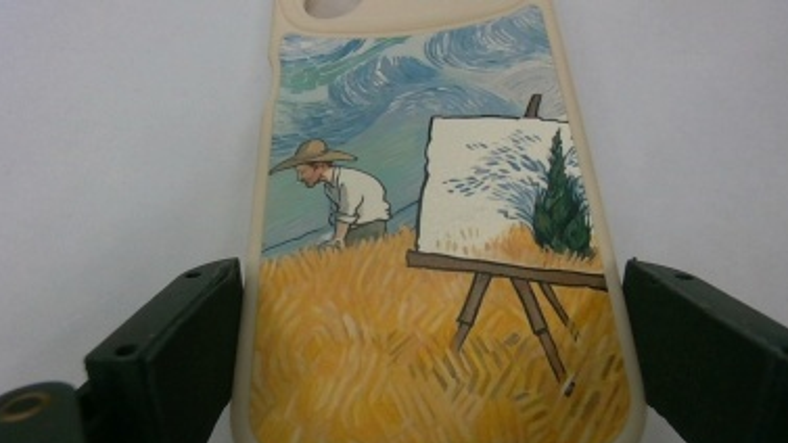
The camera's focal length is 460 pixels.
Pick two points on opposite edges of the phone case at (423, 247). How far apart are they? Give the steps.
True span: about 7.1 cm
Opposite edges: (251, 247), (609, 247)
Span in the image = 609 - 251 = 358 px
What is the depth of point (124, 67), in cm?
14.0
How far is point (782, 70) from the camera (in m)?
0.133
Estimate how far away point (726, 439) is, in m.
0.064
